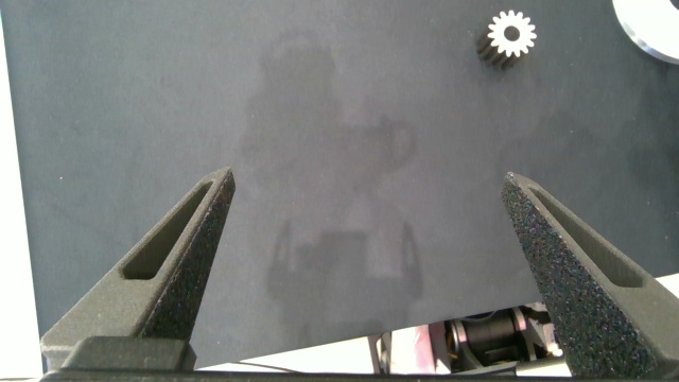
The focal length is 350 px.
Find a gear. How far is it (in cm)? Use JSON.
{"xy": [510, 36], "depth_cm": 31.0}
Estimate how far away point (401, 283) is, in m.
0.305
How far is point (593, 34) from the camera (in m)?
0.329
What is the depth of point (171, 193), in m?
0.307
